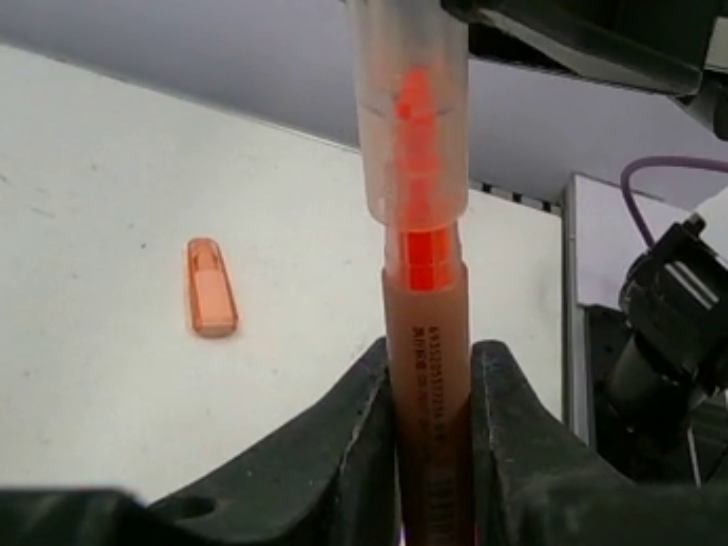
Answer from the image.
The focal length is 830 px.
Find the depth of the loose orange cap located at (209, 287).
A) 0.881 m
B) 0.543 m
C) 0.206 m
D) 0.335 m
B)
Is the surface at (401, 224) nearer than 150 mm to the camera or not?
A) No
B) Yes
B)
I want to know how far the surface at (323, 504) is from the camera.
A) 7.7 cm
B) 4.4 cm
A)
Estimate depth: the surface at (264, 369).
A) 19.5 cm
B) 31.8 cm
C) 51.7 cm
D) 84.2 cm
C)
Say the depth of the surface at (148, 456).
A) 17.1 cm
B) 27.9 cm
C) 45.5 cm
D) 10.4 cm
C)
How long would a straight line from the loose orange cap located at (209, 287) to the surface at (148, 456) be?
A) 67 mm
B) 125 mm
B)
